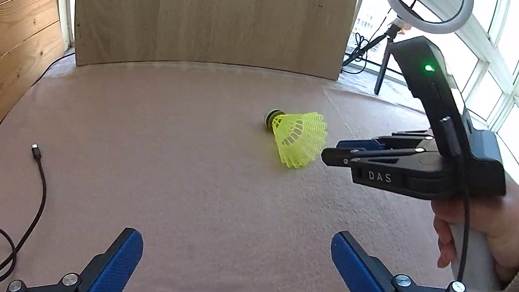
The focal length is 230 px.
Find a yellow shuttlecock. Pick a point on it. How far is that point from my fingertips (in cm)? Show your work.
Where the fingertips would meet: pixel (236, 222), depth ~ 13.1 cm
Yellow shuttlecock: pixel (301, 134), depth ~ 22.9 cm
Forward = object depth - fingertip depth = 22.9 - 13.1 = 9.8 cm
Right of the fingertips ~ 6.7 cm
Down from the fingertips ~ -6.3 cm
Total distance = sqrt(forward**2 + right**2 + down**2) = sqrt(9.8**2 + 6.7**2 + (-6.3)**2) = 13.4 cm
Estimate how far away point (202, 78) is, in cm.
34.9
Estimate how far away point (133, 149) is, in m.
0.222
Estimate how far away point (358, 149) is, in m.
0.189
